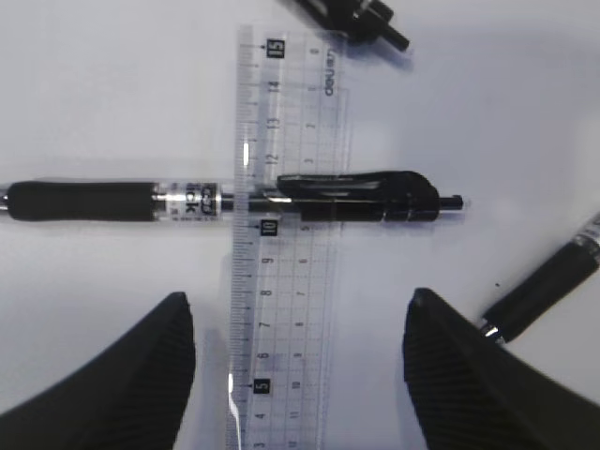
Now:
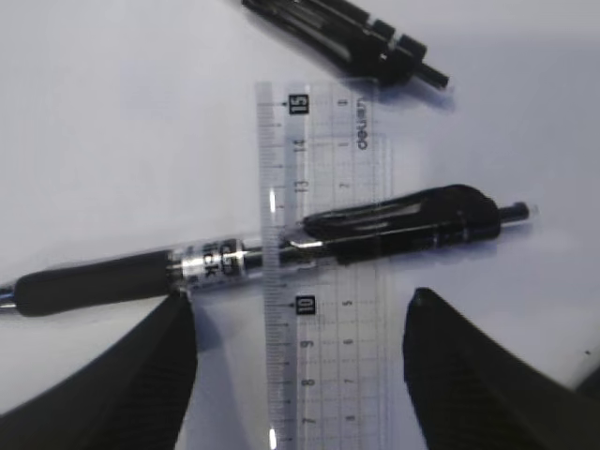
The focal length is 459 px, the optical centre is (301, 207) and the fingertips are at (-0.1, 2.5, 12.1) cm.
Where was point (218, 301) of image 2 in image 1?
[193, 232]
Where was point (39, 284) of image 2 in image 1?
[32, 192]
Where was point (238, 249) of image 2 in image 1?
[217, 193]
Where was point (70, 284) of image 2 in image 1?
[61, 196]
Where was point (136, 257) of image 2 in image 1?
[124, 184]
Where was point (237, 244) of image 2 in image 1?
[217, 188]
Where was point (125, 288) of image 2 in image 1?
[112, 209]
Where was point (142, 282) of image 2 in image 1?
[127, 207]
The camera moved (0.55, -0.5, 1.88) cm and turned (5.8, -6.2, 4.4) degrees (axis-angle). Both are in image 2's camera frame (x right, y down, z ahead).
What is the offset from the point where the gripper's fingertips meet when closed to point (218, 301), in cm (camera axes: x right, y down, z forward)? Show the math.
Match in image 1: (193, 232)
Lens distortion: small
Without the rotation = (193, 232) rotated by (-5.8, 6.2, -4.4) degrees = (247, 284)
Shift in x = 247 - 218 = 29 px
Pixels from centre = 247 - 301 = -54 px
Depth = (focal length * move right - pixels from centre * move ahead) / shift = (459 * 0.55 - (-54) * 1.88) / 29 = (252.45 - (-101.52)) / 29 = 353.97 / 29 = 12.2 cm
Right of the camera = (x - centre x) * depth / focal length = (218 - 301) * 12.2 / 459 = -2.2 cm
Down from the camera = (y - centre y) * depth / focal length = (301 - 207) * 12.2 / 459 = 2.5 cm
Offset = (right, down, depth) - fingertips = (-2.2, 2.5, 12.2) - (-0.1, 2.5, 12.1) = (-2.1, 0.0, 0.1) cm
If I closed now, would that point be between the fingertips? maybe
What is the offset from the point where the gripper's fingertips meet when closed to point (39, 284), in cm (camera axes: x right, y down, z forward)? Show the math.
Match in image 1: (32, 192)
Lens distortion: small
Without the rotation = (32, 192) rotated by (-5.8, 6.2, -4.4) degrees = (95, 256)
Shift in x = 95 - 39 = 56 px
Pixels from centre = 95 - 301 = -206 px
Depth = (focal length * move right - pixels from centre * move ahead) / shift = (459 * 0.55 - (-206) * 1.88) / 56 = (252.45 - (-387.28)) / 56 = 639.73 / 56 = 11.4 cm
Right of the camera = (x - centre x) * depth / focal length = (39 - 301) * 11.4 / 459 = -6.5 cm
Down from the camera = (y - centre y) * depth / focal length = (284 - 207) * 11.4 / 459 = 1.9 cm
Offset = (right, down, depth) - fingertips = (-6.5, 1.9, 11.4) - (-0.1, 2.5, 12.1) = (-6.4, -0.6, -0.7) cm
If I closed now, would that point be between the fingertips? no
